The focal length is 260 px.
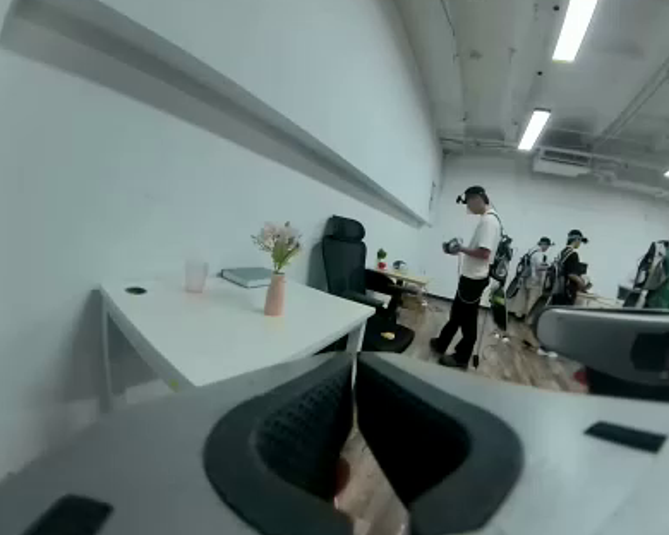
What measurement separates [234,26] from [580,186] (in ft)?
19.645

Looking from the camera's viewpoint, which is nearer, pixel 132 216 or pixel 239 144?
pixel 132 216

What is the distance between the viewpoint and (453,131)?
3.745 metres

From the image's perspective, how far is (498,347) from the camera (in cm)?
285.0

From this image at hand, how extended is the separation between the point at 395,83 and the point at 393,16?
62.3cm

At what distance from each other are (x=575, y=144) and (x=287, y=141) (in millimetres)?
5061

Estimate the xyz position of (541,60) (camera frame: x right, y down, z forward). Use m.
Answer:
(2.372, -2.257, 1.829)

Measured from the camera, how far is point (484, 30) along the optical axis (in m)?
1.701

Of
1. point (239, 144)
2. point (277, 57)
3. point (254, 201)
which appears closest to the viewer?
point (277, 57)

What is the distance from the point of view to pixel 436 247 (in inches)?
189.83

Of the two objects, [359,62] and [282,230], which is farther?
[359,62]

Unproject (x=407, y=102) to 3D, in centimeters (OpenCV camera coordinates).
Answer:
(74.9, -168.5, 224.1)

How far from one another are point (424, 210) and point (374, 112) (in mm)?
2454

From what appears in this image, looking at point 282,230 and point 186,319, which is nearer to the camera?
point 186,319

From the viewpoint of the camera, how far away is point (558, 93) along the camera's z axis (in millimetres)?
2228

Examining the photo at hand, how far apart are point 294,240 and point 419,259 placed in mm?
4324

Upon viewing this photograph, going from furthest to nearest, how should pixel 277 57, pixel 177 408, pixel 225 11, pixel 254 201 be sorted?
pixel 254 201 > pixel 277 57 > pixel 225 11 > pixel 177 408

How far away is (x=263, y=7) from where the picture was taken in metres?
0.668

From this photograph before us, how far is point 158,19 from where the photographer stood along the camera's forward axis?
0.431 meters

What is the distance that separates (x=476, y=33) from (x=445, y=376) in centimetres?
330.6

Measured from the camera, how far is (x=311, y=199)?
5.122 ft

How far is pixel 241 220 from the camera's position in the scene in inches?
44.58

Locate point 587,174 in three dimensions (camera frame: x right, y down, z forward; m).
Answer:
(4.960, -1.615, 3.532)
